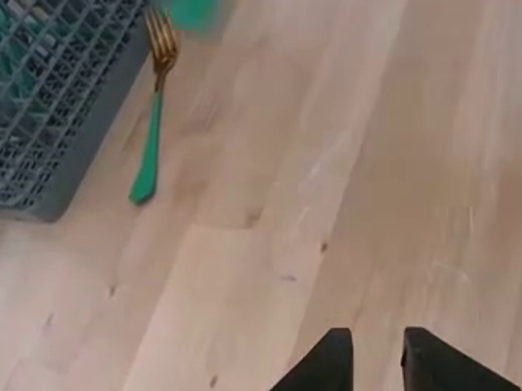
TCP correction for the fork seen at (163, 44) ... 5.4 in to the left; 3.3 in up.
required lateral move for the teal handle seen at (142, 191) ... Left.
TCP approach distance the teal handle seen at (142, 191) ... 9.0 in.
axial distance tip to the fork ... 12.9 in.
